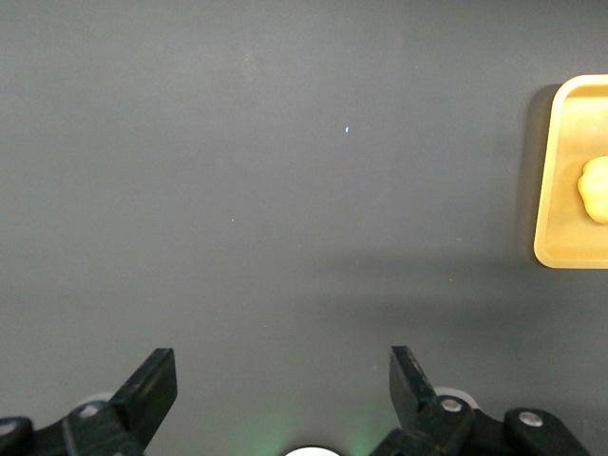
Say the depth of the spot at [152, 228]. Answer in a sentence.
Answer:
The depth of the spot at [152, 228] is 581mm.
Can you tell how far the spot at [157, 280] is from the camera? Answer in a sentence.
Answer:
The spot at [157, 280] has a depth from the camera of 599mm.
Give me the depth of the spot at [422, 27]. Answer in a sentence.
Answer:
The spot at [422, 27] sits 500mm from the camera.
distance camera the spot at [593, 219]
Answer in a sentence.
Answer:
The spot at [593, 219] has a depth from the camera of 538mm.
